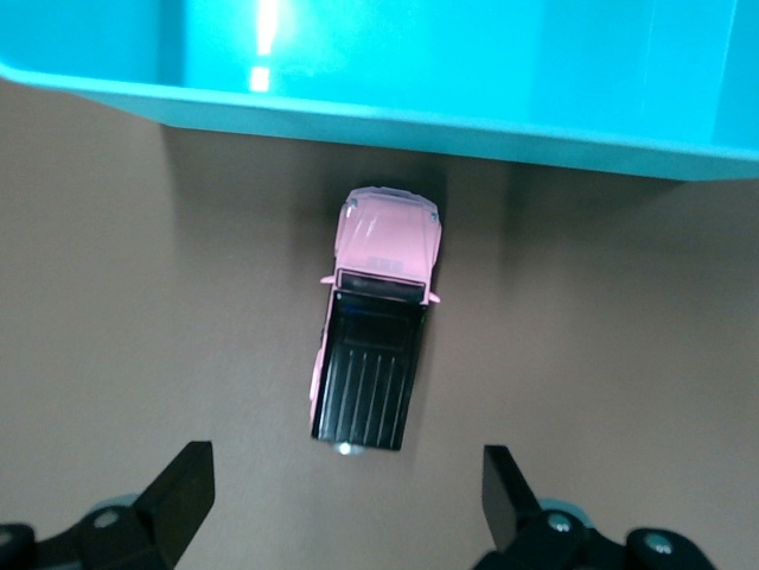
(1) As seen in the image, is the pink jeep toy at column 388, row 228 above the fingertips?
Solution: yes
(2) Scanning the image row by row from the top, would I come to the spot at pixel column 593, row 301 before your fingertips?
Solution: yes
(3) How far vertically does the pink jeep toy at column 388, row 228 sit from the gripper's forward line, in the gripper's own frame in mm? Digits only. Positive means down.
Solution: -80
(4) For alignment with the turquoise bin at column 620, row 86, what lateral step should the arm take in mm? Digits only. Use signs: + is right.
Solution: +143
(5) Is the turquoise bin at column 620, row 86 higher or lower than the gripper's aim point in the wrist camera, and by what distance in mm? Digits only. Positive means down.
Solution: -159
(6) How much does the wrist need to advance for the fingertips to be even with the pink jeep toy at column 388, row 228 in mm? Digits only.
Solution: 65
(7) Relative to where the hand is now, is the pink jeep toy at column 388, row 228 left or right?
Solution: right
